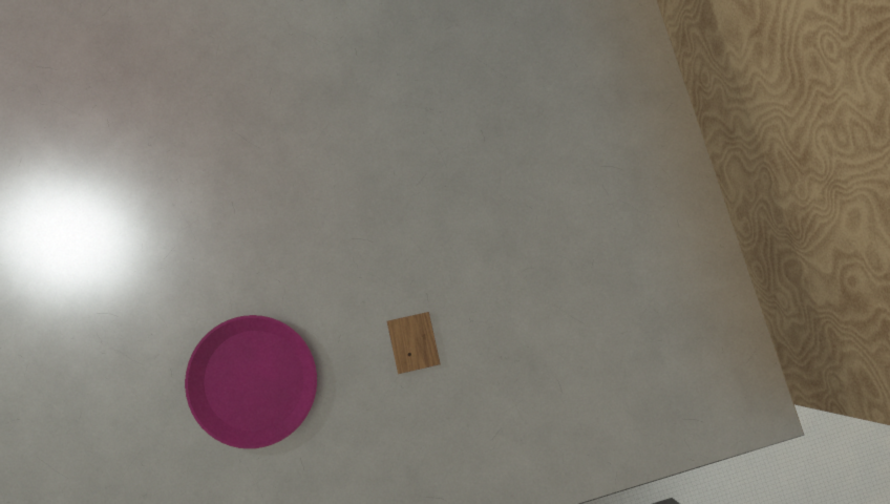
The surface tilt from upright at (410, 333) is 90 degrees.
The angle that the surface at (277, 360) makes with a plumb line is 90 degrees.
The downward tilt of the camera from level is 84 degrees.
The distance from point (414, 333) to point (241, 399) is 0.22 metres.
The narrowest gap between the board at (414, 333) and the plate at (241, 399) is 0.09 metres.
